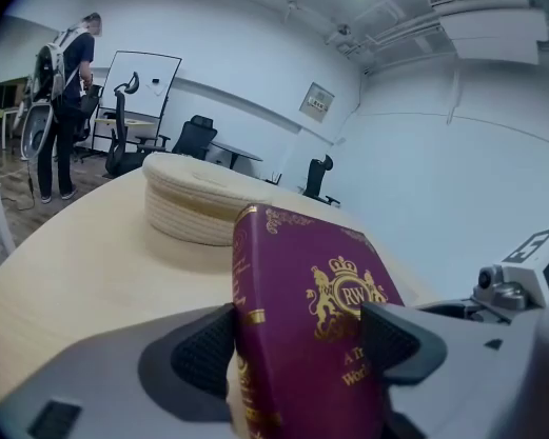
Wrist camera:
(1) the depth at point (185, 96), in cm? Just the number.
Solution: 194.9
(2) Less than 61 cm between the lens and point (426, 145)? Write 1 for yes and 0 for no.
Solution: 0
(3) Distance of point (320, 315) from camera < 4 cm? Write 1 for yes and 0 for no.
Solution: 0
